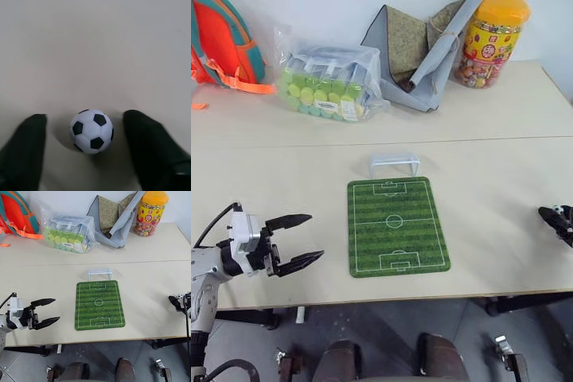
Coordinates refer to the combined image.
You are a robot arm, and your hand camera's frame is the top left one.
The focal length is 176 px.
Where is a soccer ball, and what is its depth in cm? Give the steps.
Pixel: (91, 131)
Edges: (91, 109), (91, 153)
Apparent size = 153 - 109 = 44 px
True size ≈ 2.2 cm
Distance from the camera = focal length · true size / apparent size = 176 · 2.2 / 44 = 8.8 cm
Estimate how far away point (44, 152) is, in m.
0.092
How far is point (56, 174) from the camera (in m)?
0.087
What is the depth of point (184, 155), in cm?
6.5
